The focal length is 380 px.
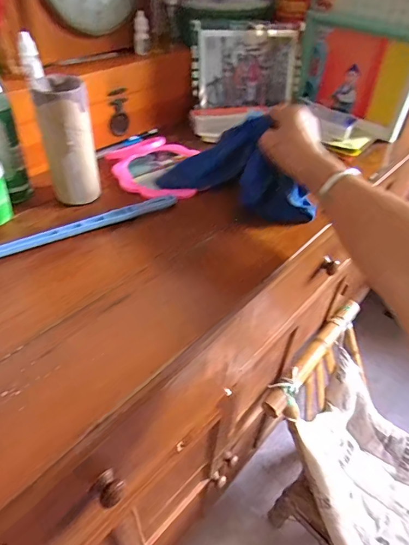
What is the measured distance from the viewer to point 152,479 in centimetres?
51.4

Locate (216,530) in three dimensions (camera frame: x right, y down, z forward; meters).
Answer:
(0.037, 0.782, 1.155)

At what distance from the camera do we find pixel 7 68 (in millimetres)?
499

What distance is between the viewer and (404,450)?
1.048m

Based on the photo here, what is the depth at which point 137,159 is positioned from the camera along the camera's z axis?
0.592 meters

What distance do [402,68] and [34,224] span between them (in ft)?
1.954

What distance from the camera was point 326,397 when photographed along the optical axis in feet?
3.295

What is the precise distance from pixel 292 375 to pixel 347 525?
15.12 inches

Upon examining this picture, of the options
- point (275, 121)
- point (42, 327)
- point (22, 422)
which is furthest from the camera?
point (275, 121)

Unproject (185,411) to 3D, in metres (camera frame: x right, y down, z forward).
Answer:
(-0.025, 0.179, 0.492)

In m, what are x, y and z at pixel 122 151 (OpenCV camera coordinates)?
(-0.128, -0.188, 0.592)

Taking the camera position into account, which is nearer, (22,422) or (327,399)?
(22,422)

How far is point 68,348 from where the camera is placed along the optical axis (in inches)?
14.02

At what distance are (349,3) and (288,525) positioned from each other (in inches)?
50.76

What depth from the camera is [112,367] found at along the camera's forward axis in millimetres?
354

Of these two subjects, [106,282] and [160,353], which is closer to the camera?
[160,353]

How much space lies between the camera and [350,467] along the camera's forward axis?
1.027m

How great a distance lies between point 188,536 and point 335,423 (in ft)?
1.862

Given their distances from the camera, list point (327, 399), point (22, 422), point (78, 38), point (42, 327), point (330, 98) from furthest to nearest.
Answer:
1. point (327, 399)
2. point (330, 98)
3. point (78, 38)
4. point (42, 327)
5. point (22, 422)

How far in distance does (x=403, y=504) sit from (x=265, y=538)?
41.8cm

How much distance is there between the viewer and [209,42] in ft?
2.058

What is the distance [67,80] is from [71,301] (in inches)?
10.33
